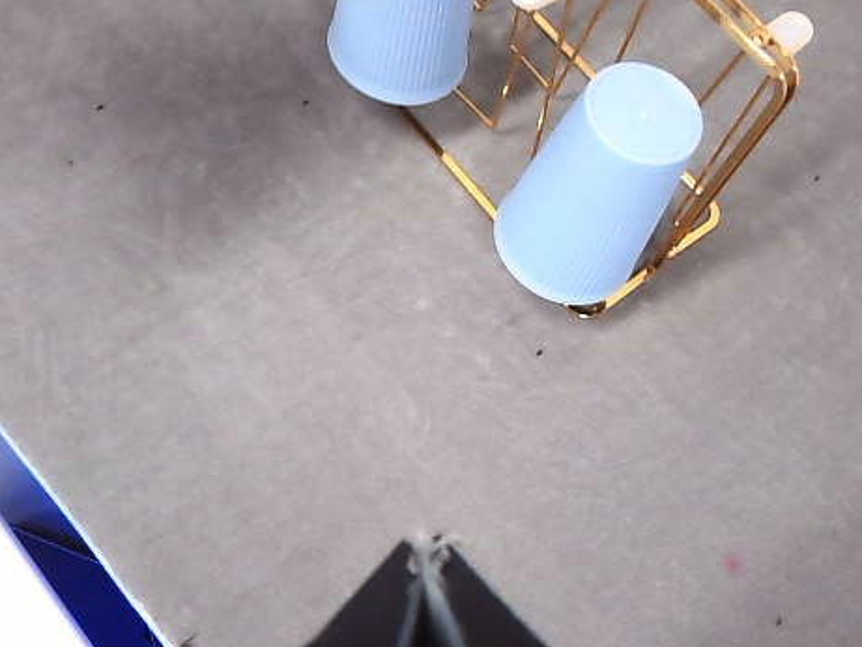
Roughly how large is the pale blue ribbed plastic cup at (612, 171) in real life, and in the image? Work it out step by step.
Actual span ~ 12.4 cm
Edge pixels: (531, 288), (677, 80)
Span in pixels = sqrt((677 - 531)**2 + (288 - 80)**2) = 254 px
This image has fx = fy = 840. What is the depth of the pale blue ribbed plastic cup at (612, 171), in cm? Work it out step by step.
Depth = focal length * actual span / span in pixels = 840 * 12.4 / 254 = 41.0 cm
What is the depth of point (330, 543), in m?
0.439
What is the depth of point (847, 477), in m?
0.493
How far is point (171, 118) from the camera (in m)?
0.508
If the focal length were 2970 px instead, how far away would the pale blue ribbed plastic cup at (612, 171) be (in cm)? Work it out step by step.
Depth = focal length * actual span / span in pixels = 2970 * 12.4 / 254 = 145.0 cm
